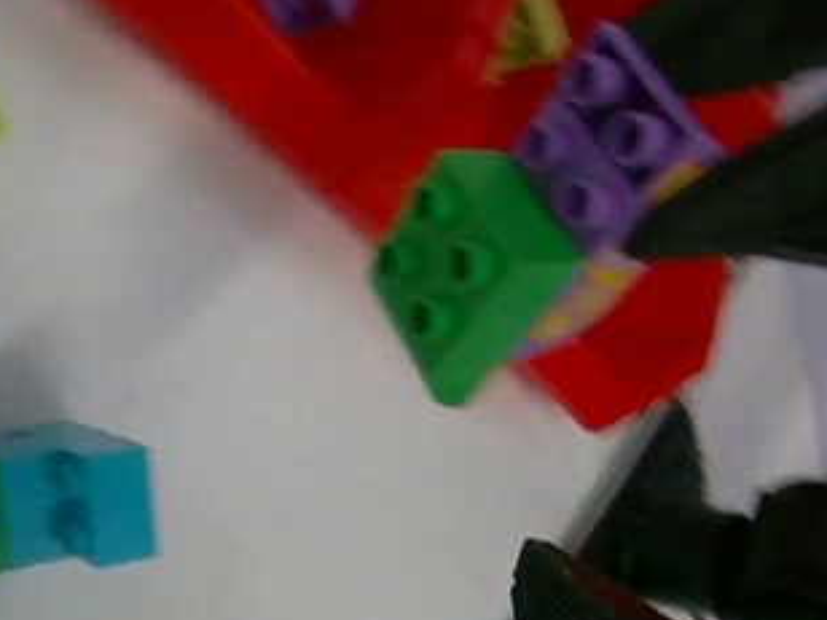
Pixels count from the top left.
If the purple brick at x=616, y=130 is the target, which direction of camera turn would correct the aim, left or right? Right.
Counting pixel rows from the top of the image, which of the purple brick at x=616, y=130 or the green brick at x=468, y=277 has the lower row index? The purple brick.
If the image is turned a quarter turn counterclockwise, does the purple brick at x=616, y=130 end up higher or lower than the green brick at x=468, y=277? Higher.
